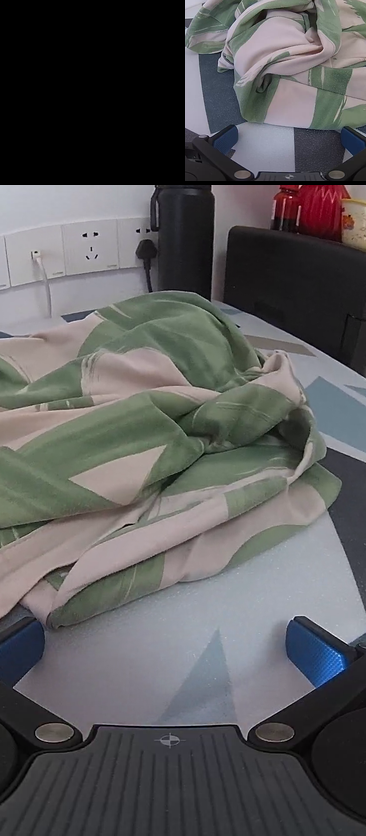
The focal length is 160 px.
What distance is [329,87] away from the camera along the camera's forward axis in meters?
0.15

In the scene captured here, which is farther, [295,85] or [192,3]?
[192,3]

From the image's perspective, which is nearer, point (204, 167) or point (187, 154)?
point (204, 167)

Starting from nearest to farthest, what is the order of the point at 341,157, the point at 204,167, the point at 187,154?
the point at 204,167, the point at 187,154, the point at 341,157

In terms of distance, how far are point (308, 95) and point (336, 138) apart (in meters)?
0.05

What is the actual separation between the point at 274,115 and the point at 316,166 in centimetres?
6.2

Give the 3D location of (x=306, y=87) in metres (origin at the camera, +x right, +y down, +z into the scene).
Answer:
(0.028, -0.003, 0.148)

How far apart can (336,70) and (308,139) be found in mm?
70

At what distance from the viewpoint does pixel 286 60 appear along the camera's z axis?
0.13 meters

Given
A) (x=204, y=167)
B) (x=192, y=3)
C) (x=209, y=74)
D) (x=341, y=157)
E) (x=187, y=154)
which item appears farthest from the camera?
(x=192, y=3)

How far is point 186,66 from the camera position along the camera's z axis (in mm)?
222

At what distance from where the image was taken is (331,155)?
0.440ft

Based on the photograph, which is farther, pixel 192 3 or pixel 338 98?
pixel 192 3

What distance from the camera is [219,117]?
0.17 meters

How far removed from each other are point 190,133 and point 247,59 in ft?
0.34

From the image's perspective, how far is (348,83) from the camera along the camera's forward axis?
0.470 feet

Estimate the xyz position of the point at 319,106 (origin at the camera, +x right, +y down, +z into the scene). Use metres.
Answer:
(0.041, 0.016, 0.147)

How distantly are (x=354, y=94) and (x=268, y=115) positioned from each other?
8.7 centimetres

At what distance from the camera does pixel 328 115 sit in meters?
0.14

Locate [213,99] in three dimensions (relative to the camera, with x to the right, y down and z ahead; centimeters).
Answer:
(-7.3, 1.1, 18.2)

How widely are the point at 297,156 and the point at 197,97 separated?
136mm

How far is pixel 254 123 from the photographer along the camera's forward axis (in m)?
0.16

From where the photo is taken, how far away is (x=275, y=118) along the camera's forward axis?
15.4cm
